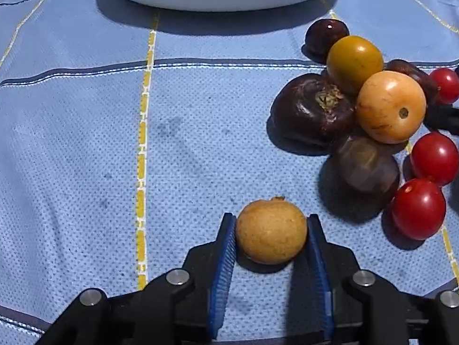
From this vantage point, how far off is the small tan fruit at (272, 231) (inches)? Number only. 4.2
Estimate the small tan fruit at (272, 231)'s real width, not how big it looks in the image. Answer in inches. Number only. 1.1
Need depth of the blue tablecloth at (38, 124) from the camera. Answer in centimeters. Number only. 14.2
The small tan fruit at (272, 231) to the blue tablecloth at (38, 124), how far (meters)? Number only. 0.160
